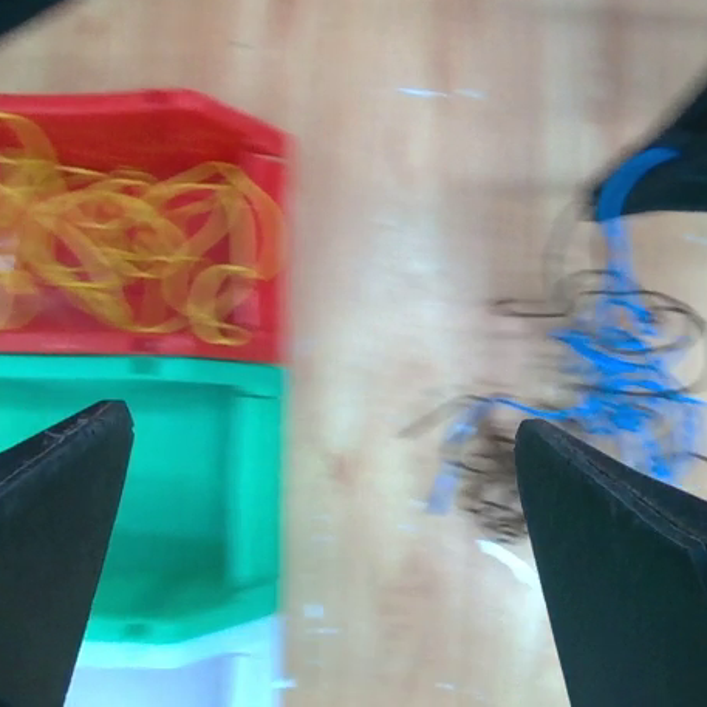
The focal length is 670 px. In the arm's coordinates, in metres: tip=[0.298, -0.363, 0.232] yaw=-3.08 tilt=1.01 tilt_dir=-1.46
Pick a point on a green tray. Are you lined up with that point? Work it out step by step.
Green tray: at (189, 576)
Where the gripper would land, going straight down: (358, 429)
Error right in the image: about -0.086 m
Error up in the image: about -0.077 m
Image right, in the arm's axes = (cos(yaw), sin(yaw)) = (cos(-3.08), sin(-3.08)) = (-0.998, -0.062)
Image up, in the arm's axes = (-sin(yaw), cos(yaw)) = (0.062, -0.998)
Move = error right * image right + error up * image up = -0.086 * (-0.998, -0.062) + (-0.077) * (0.062, -0.998) = (0.081, 0.082) m
Target = tip + move = (0.298, -0.363) + (0.081, 0.082) = (0.379, -0.281) m
Distance to move = sqrt(0.081^2 + 0.082^2) = 0.115 m
Lined up (within 0.02 m)? 0.115 >= 0.02, so no
